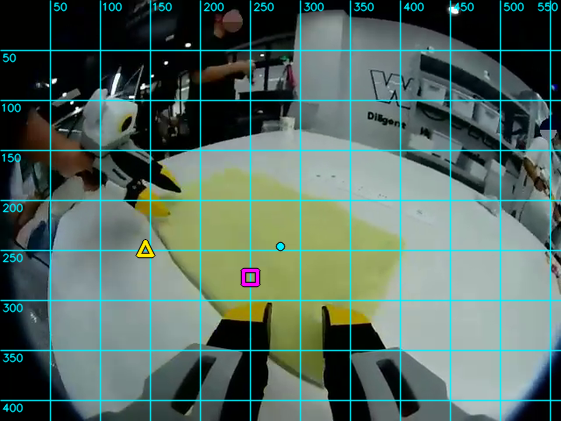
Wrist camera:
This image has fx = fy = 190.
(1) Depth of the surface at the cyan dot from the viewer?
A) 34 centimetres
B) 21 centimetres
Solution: B)
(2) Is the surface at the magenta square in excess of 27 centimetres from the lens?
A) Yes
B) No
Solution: B)
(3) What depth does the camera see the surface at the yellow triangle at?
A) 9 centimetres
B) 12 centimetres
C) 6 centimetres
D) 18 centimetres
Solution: D)
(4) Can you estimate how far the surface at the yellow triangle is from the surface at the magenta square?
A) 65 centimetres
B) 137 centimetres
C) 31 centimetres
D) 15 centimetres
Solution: D)
